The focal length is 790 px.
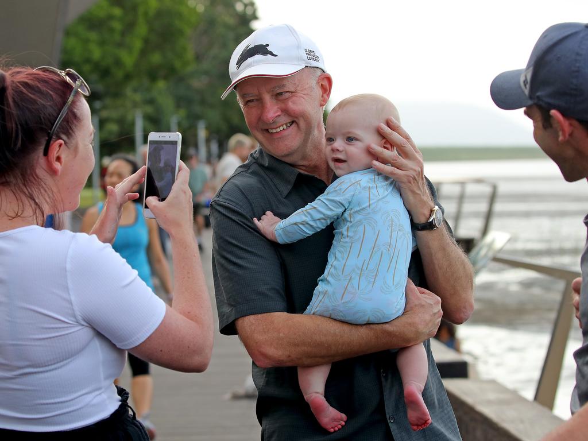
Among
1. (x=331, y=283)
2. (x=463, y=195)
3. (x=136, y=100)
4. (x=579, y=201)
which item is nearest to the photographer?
(x=331, y=283)

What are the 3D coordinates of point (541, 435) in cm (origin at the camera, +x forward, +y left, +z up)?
(411, -129, -112)

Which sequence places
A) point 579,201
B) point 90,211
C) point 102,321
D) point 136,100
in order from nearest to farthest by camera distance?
point 102,321 → point 90,211 → point 579,201 → point 136,100

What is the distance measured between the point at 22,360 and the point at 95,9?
44.7 meters

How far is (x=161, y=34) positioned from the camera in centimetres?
5666

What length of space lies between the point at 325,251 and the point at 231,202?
365mm

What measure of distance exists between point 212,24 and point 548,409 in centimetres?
7833

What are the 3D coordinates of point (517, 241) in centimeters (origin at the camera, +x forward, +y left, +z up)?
(2200, -622, -58)

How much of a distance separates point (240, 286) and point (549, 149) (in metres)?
1.06

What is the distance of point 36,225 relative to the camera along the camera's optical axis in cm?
213

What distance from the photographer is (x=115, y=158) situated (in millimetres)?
6828

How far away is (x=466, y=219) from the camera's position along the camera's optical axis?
29.6 meters

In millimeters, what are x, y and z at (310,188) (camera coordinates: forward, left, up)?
(2863, -59, 116)

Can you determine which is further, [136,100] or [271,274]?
[136,100]

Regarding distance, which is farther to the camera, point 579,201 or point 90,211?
point 579,201

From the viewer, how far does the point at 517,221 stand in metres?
29.5

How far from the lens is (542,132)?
2.19 meters

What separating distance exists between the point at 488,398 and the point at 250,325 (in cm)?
272

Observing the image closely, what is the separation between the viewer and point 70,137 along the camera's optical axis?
2.25 m

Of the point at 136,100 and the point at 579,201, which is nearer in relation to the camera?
the point at 579,201

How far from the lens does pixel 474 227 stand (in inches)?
1001

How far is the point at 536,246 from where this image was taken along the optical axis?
830 inches

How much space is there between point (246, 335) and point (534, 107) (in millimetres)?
1142
